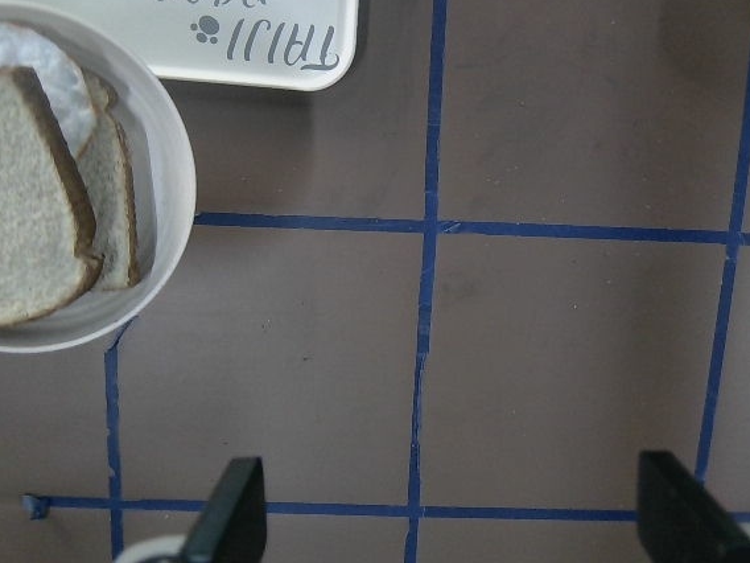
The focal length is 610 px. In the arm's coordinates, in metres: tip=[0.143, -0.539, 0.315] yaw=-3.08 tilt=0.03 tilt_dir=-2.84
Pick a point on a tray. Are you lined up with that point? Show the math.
Tray: at (244, 7)
Going straight down, the gripper lands at: (407, 277)
Offset right in the image ~ -0.113 m
Offset up in the image ~ 0.199 m
Image right, in the arm's axes = (cos(yaw), sin(yaw)) = (cos(-3.08), sin(-3.08)) = (-0.998, -0.062)
Image up, in the arm's axes = (-sin(yaw), cos(yaw)) = (0.062, -0.998)
Move = offset right * image right + offset up * image up = -0.113 * (-0.998, -0.062) + 0.199 * (0.062, -0.998) = (0.125, -0.192) m
Goal = tip + move = (0.143, -0.539) + (0.125, -0.192) = (0.268, -0.731) m
Distance to move = sqrt(0.125**2 + (-0.192)**2) = 0.229 m
Lined up (within 0.02 m)? 0.229 >= 0.02, so no
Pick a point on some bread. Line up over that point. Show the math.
Bread: at (36, 225)
Going straight down, the gripper lands at: (407, 277)
Offset right in the image ~ -0.198 m
Offset up in the image ~ 0.054 m
Image right, in the arm's axes = (cos(yaw), sin(yaw)) = (cos(-3.08), sin(-3.08)) = (-0.998, -0.062)
Image up, in the arm's axes = (-sin(yaw), cos(yaw)) = (0.062, -0.998)
Move = offset right * image right + offset up * image up = -0.198 * (-0.998, -0.062) + 0.054 * (0.062, -0.998) = (0.201, -0.042) m
Goal = tip + move = (0.143, -0.539) + (0.201, -0.042) = (0.344, -0.581) m
Distance to move = sqrt(0.201**2 + (-0.042)**2) = 0.205 m
Lined up before moving (within 0.02 m)? 0.205 >= 0.02, so no
